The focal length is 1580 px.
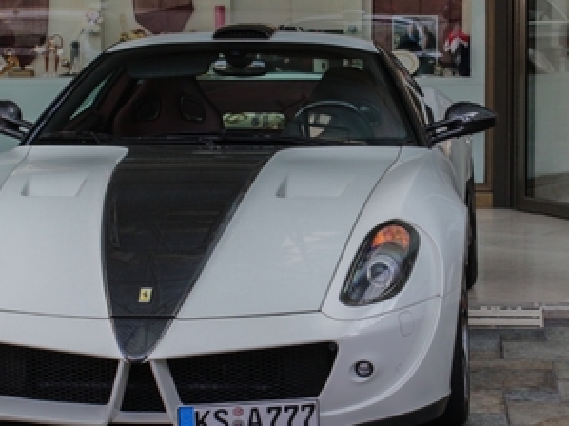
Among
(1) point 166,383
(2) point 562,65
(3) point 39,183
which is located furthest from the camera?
(2) point 562,65

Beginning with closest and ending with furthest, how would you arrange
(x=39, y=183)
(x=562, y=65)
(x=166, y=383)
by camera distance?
(x=166, y=383), (x=39, y=183), (x=562, y=65)

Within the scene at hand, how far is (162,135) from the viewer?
616 centimetres

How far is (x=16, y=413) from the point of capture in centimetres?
482

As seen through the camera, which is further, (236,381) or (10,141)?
(10,141)

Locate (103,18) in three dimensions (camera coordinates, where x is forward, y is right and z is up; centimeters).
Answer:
(1179, -134, 145)

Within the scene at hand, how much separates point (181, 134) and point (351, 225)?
1.30 metres

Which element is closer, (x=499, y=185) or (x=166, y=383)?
(x=166, y=383)

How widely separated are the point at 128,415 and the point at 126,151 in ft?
4.83

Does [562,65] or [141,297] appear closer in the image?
[141,297]

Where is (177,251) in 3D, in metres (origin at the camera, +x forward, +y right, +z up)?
(5.00, -0.34, -0.12)

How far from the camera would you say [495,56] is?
37.1ft

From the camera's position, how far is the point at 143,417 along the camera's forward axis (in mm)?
4730

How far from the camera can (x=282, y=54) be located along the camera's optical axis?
21.1 feet

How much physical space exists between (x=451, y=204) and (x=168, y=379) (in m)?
1.26

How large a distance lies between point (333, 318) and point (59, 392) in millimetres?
852

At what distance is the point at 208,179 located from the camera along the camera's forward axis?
17.9ft

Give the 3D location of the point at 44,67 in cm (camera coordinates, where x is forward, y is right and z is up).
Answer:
(1184, -179, 109)

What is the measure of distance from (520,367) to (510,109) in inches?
204

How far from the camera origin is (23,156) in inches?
235

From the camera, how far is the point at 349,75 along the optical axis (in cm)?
633

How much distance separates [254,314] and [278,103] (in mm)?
1678

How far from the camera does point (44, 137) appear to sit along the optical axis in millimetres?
6193
